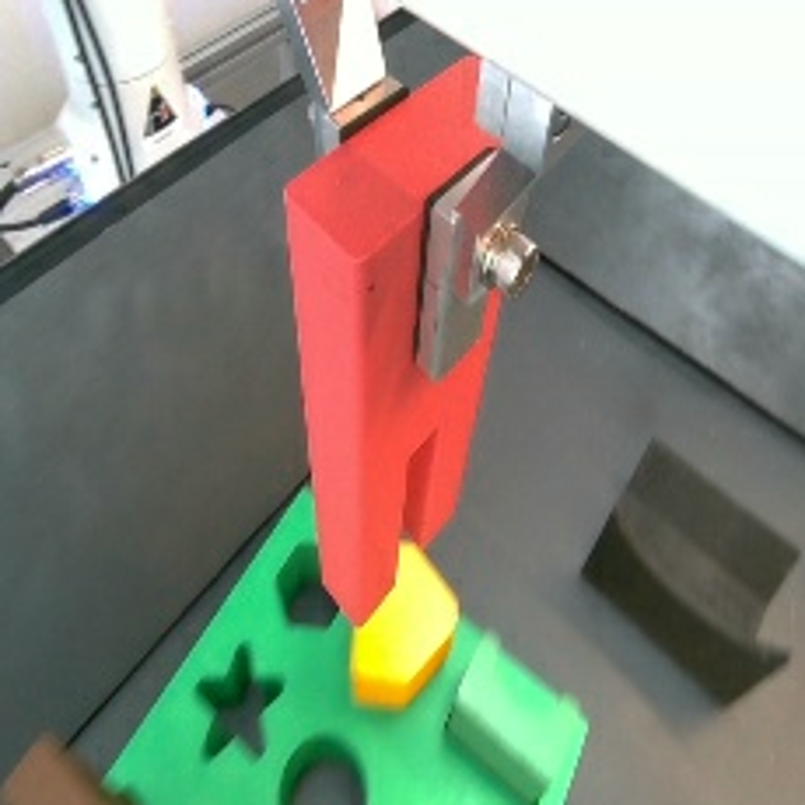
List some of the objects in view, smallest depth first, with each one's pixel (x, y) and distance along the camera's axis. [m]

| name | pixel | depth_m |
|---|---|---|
| green block | [523, 733] | 0.291 |
| yellow block | [404, 645] | 0.313 |
| black curved block | [698, 572] | 0.436 |

